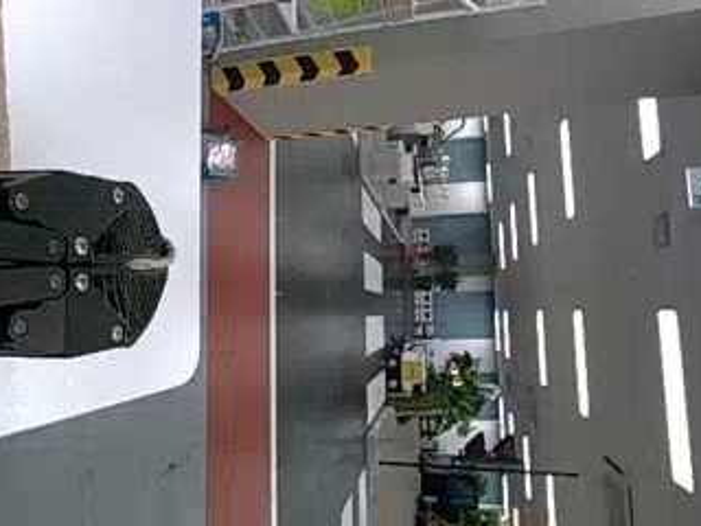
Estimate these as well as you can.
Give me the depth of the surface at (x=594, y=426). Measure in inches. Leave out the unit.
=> 219.3
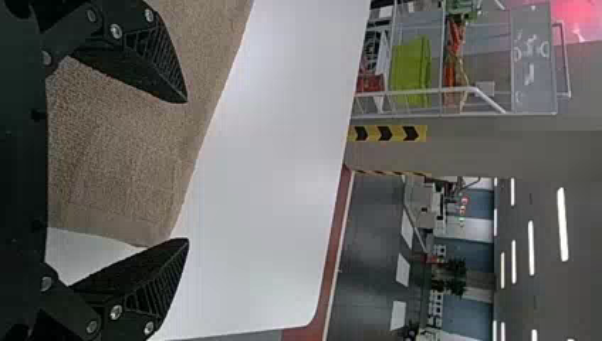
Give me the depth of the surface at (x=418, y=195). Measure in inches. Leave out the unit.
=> 272.0
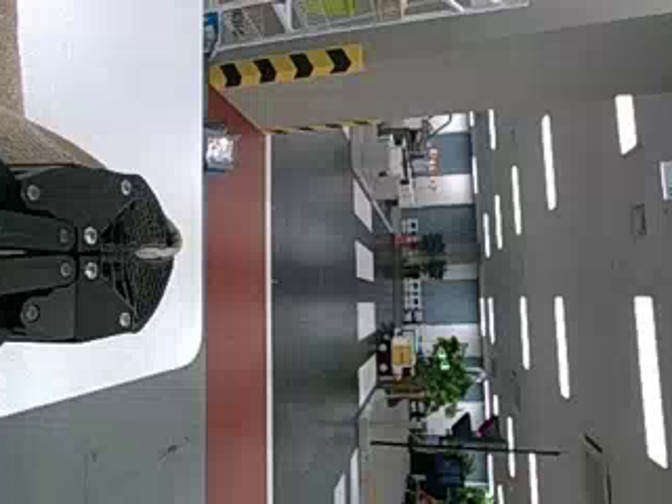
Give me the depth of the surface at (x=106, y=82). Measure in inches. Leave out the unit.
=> 15.9
